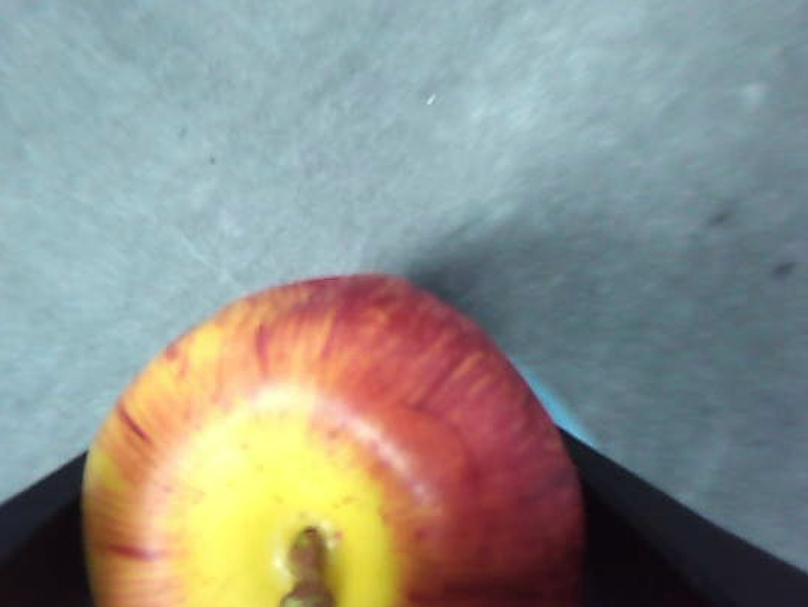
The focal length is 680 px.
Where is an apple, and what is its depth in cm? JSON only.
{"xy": [332, 471], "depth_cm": 7.7}
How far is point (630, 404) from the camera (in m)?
0.202
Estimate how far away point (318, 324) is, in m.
0.082
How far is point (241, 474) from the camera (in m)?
0.078
